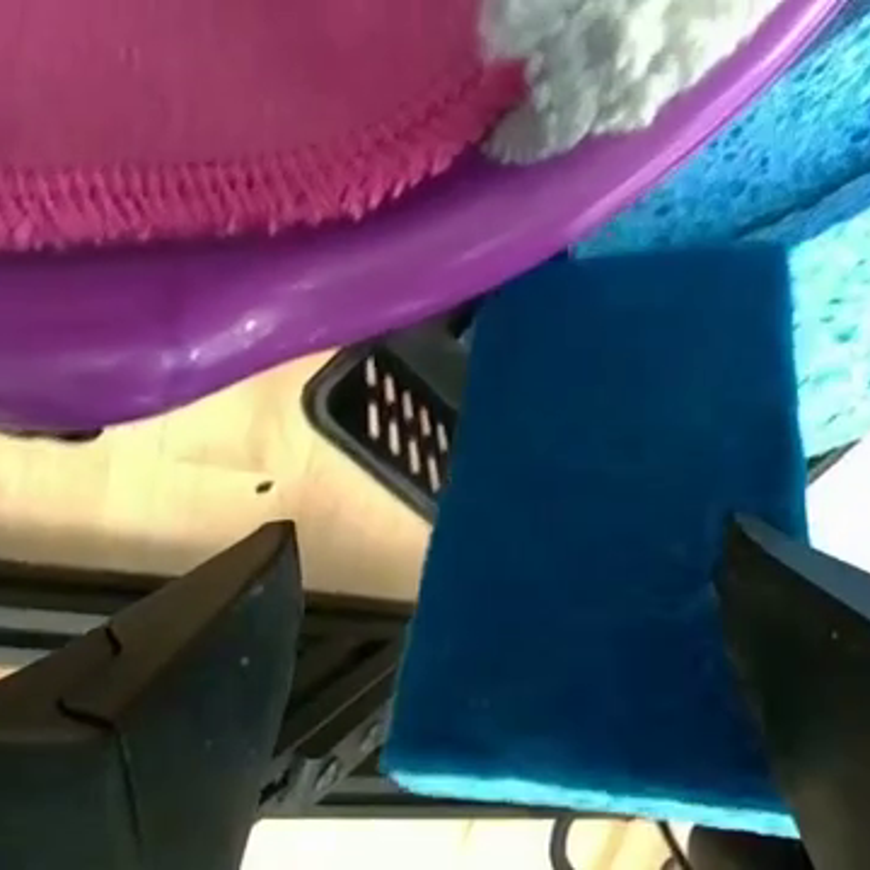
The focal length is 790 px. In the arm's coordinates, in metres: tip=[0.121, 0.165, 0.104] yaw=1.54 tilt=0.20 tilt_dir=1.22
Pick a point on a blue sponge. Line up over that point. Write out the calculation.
Blue sponge: pixel (566, 704)
Where the gripper would land: (487, 492)
Gap right in the picture ≈ 0.002 m
Gap up in the picture ≈ -0.014 m
Picture right, in the arm's axes = (cos(yaw), sin(yaw)) = (cos(1.54), sin(1.54)) = (0.031, 1.000)
Picture up, in the arm's axes = (-sin(yaw), cos(yaw)) = (-1.000, 0.031)
Move = gap right × picture right + gap up × picture up = 0.002 × (0.031, 1.000) + (-0.014) × (-1.000, 0.031) = (0.014, 0.002) m
New position = tip + move = (0.121, 0.165) + (0.014, 0.002) = (0.135, 0.167) m
Distance to move = √(0.014² + 0.002²) = 0.014 m
Lined up before the move (within 0.02 m)? 0.014 < 0.02, so yes
